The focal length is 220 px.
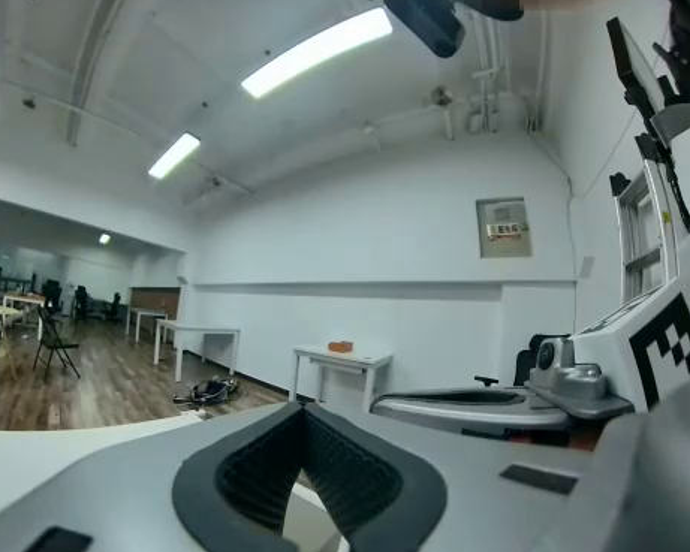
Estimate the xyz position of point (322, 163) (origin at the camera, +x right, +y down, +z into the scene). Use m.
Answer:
(-0.257, -1.485, 2.853)

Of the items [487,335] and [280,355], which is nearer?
[487,335]

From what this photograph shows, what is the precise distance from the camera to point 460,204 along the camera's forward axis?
6.735 ft

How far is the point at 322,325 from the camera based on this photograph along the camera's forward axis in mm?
2508

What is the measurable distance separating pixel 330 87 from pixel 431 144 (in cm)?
118.9

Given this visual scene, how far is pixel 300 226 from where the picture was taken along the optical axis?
2809 millimetres

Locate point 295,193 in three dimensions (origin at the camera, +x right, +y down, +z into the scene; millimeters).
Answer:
(-640, -1126, 2949)

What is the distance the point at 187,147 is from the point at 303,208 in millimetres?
1563

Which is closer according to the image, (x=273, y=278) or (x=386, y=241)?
(x=386, y=241)

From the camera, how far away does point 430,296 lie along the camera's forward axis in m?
2.109

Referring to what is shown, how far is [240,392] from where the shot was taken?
2.280 meters

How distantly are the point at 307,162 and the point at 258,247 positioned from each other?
4.458 feet

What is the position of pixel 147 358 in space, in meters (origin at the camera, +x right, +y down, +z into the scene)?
(-3.139, 1.315, 2.651)

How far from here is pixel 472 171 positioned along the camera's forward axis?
2052 mm

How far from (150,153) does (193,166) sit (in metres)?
0.769

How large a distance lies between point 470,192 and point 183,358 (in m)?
4.708

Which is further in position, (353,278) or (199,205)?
(199,205)

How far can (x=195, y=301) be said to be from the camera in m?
3.728

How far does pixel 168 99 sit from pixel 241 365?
12.079ft

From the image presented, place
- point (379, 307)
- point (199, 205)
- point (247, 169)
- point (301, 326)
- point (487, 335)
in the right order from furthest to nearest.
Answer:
point (199, 205), point (247, 169), point (301, 326), point (379, 307), point (487, 335)

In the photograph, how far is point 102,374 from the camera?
1.571m

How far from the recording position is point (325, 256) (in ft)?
8.425

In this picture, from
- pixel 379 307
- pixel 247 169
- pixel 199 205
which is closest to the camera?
pixel 379 307
